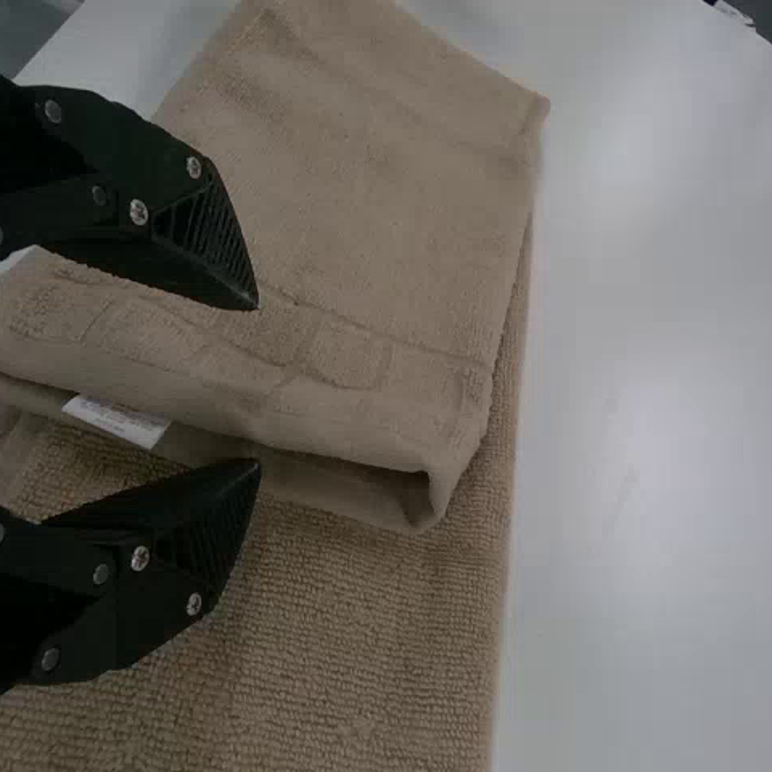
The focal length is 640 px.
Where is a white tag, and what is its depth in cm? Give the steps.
Pixel: (139, 427)
Edges: (68, 402), (159, 435)
Span in pixels = √((159 − 68)² + (435 − 402)²) = 97 px
Physical span ≈ 2.8 cm
Distance from the camera = focal length × physical span / span in pixels = 640 × 2.8 / 97 = 18.5 cm
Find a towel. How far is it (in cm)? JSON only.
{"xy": [373, 153], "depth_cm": 32.1}
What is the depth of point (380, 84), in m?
0.358
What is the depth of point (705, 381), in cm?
35.7
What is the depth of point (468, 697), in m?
0.196
